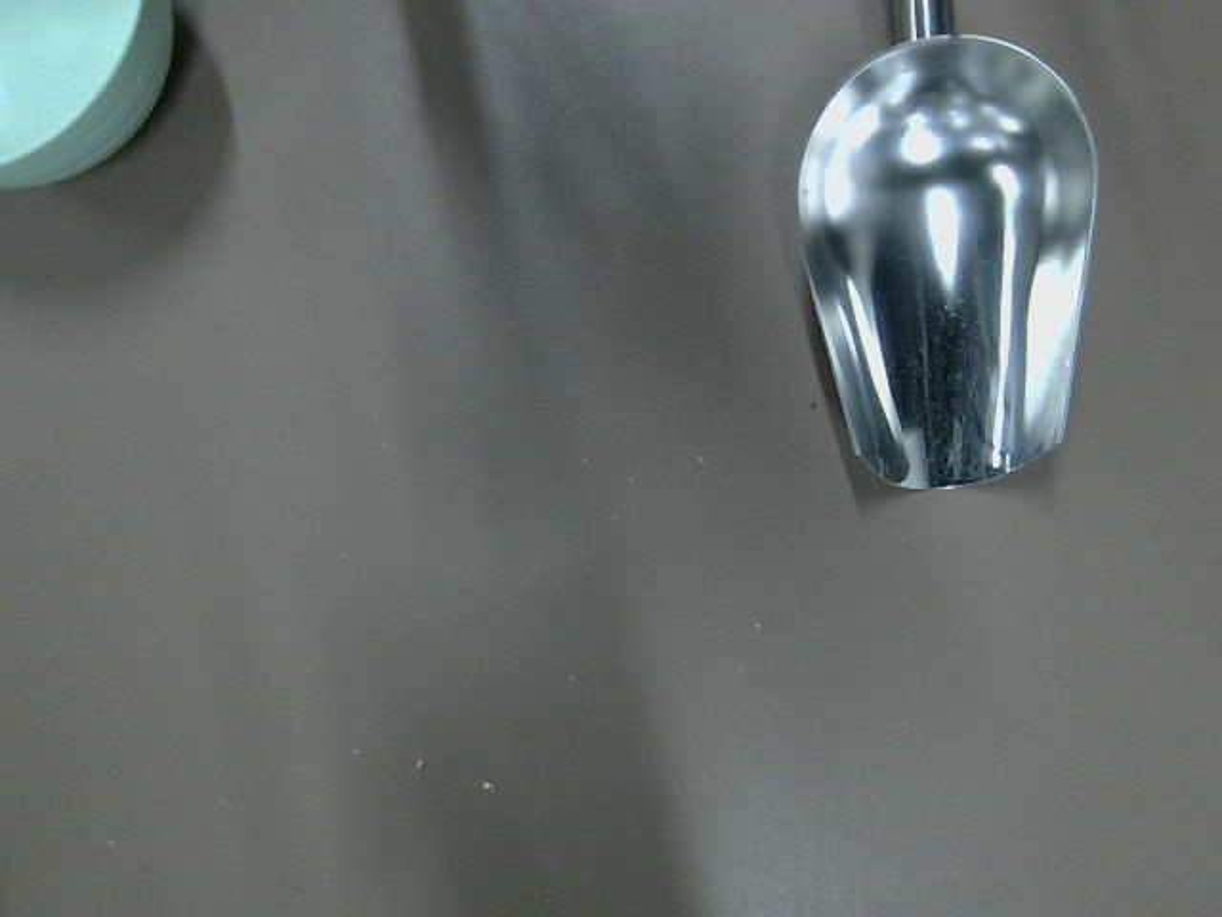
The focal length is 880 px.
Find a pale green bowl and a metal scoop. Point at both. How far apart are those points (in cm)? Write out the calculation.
Pale green bowl: at (83, 62), depth ≈ 35.7 cm
Metal scoop: at (948, 182), depth ≈ 29.1 cm
Offset in the image plane ≈ 33.3 cm
Depth offset = 35.7 - 29.1 = 6.6 cm
Distance = sqrt(offset in the image plane^2 + depth offset^2) = sqrt(33.3^2 + 6.6^2) = 33.9 cm
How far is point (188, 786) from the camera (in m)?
0.33
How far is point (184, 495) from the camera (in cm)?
34.3
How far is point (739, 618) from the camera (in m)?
0.32
